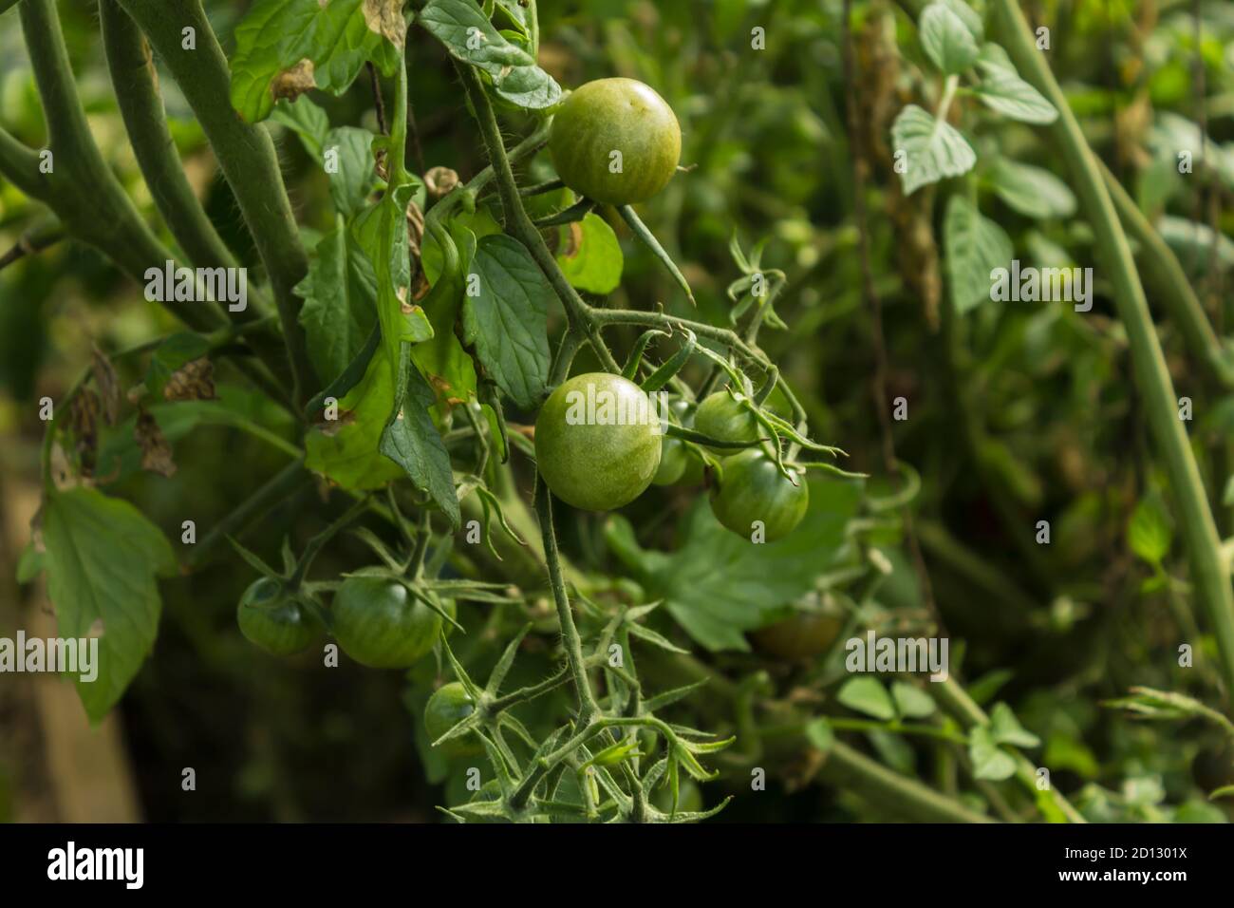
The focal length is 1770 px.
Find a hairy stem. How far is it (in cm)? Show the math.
Position in the image: (566, 607)
Opposite edges: (538, 483), (588, 723)
Size in pixels = √((588 − 538)² + (723 − 483)²) = 245 px
Real size ≈ 5.3 cm
Depth = focal length × real size ÷ size in pixels = 1770 × 5.3 ÷ 245 = 38.3 cm
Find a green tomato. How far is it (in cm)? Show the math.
Position in the image: (597, 441)
Opposite edges: (596, 509), (599, 372)
Size in pixels = √((599 − 596)² + (509 − 372)²) = 137 px
Real size ≈ 2.9 cm
Depth = focal length × real size ÷ size in pixels = 1770 × 2.9 ÷ 137 = 37.5 cm
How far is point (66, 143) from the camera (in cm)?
47.4
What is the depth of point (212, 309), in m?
0.499
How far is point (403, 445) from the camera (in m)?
0.380
